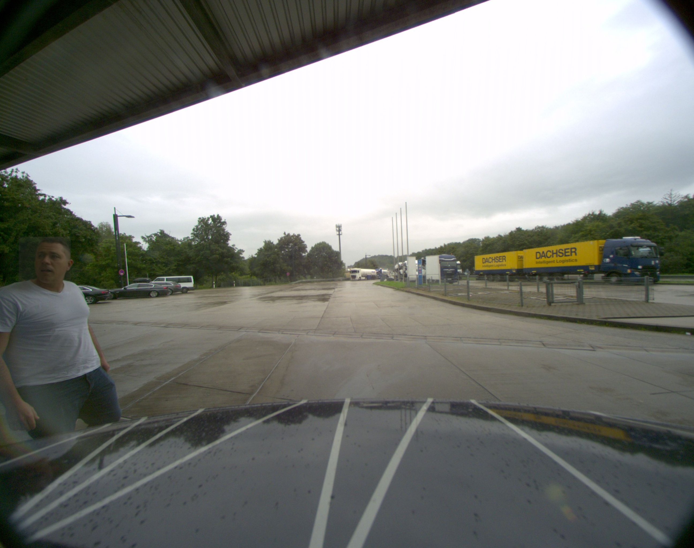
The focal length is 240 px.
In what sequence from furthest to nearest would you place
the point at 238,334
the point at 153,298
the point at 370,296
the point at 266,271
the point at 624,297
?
the point at 266,271 → the point at 153,298 → the point at 370,296 → the point at 624,297 → the point at 238,334

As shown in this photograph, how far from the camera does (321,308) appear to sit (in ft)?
39.5

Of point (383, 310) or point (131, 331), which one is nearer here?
point (131, 331)

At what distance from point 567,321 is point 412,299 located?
340 inches

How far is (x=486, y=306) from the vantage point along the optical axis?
10.2m

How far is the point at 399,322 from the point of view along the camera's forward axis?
8344 millimetres

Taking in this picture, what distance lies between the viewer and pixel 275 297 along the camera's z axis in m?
18.8

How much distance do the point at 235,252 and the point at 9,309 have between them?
152 ft

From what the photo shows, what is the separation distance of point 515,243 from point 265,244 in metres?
55.0

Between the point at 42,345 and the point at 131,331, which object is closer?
the point at 42,345

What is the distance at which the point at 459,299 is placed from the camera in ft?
39.7

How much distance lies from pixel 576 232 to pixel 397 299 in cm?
4278

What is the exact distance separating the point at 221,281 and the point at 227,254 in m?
16.2

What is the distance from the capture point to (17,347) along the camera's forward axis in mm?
1329

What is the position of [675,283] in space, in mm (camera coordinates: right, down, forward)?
(25975, 518, 19343)

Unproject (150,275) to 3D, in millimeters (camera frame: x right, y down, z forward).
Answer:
(-30941, -229, 38164)

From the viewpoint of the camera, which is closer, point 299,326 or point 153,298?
point 299,326

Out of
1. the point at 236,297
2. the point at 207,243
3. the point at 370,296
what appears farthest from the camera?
the point at 207,243

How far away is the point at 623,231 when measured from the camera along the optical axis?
3388cm

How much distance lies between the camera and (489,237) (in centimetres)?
5847

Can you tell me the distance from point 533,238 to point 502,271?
2248cm

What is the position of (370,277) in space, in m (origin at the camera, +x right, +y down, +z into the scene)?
(6.96, 0.25, 75.30)

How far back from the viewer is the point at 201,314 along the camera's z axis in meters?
11.4
